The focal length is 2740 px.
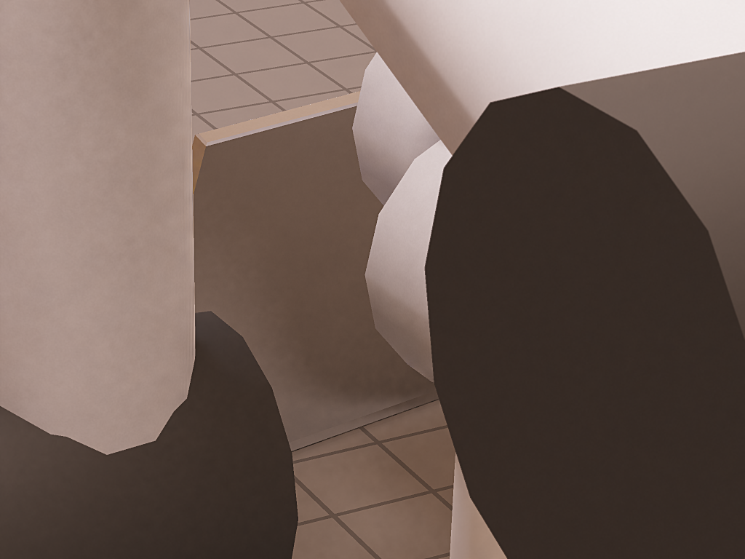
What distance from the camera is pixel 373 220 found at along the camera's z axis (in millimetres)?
1226

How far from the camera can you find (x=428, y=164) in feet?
3.331

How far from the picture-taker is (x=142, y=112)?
90.0 centimetres

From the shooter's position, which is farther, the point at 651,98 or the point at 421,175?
the point at 421,175

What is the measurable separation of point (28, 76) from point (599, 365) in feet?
1.363

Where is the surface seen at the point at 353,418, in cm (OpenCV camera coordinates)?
(-0.9, 6.7, 132.8)

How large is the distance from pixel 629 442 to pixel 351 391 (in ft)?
2.657

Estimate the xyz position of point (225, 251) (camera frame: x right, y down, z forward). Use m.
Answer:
(-0.063, -0.012, 1.171)

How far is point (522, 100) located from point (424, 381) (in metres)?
0.839

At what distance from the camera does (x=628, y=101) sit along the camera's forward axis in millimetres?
495

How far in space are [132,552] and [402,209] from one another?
6.63 inches

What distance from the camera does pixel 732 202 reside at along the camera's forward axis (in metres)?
0.476

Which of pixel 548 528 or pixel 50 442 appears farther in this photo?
pixel 50 442

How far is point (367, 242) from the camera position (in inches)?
48.62

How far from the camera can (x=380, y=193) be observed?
43.34 inches

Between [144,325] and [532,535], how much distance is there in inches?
15.96

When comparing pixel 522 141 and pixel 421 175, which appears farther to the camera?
pixel 421 175

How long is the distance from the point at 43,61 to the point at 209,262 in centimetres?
29.6

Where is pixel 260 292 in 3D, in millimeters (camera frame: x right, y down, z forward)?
(-49, 6, 1208)

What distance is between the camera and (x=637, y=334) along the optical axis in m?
0.494

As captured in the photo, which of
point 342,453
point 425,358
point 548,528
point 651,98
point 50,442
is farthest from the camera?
point 342,453

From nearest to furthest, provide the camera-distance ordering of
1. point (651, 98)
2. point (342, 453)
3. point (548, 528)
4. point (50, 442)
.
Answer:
point (651, 98) → point (548, 528) → point (50, 442) → point (342, 453)

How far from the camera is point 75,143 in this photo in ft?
2.931
